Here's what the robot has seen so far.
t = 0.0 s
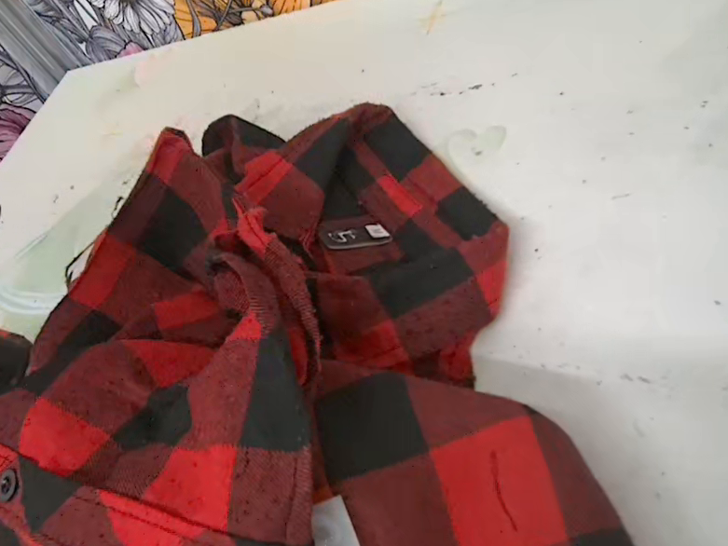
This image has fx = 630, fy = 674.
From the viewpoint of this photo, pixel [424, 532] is 210 mm away.
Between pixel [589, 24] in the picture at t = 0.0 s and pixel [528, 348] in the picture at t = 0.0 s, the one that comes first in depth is pixel [528, 348] in the picture at t = 0.0 s.
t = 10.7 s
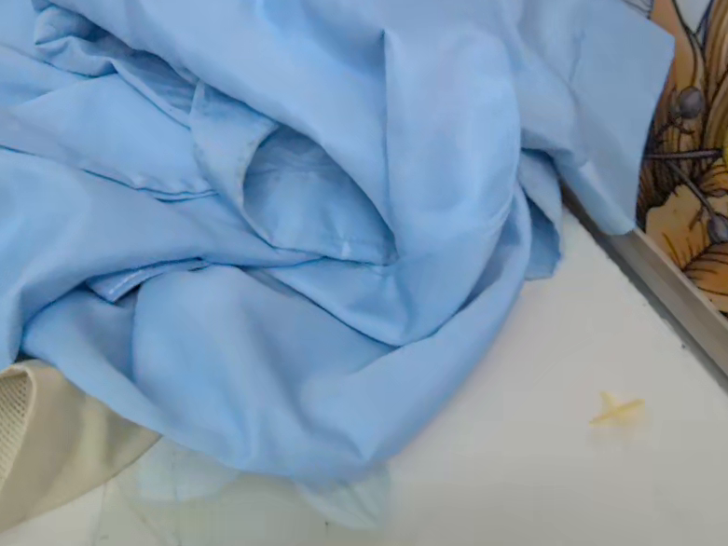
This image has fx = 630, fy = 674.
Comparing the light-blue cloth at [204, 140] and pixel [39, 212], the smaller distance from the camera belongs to pixel [39, 212].
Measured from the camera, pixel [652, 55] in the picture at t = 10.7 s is 325 mm away.
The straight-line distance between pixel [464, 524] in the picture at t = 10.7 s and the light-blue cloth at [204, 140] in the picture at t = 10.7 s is 158 mm.
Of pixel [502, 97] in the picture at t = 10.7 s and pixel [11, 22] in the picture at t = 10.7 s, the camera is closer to pixel [502, 97] in the picture at t = 10.7 s.
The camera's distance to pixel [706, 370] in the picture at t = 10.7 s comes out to 258 mm.
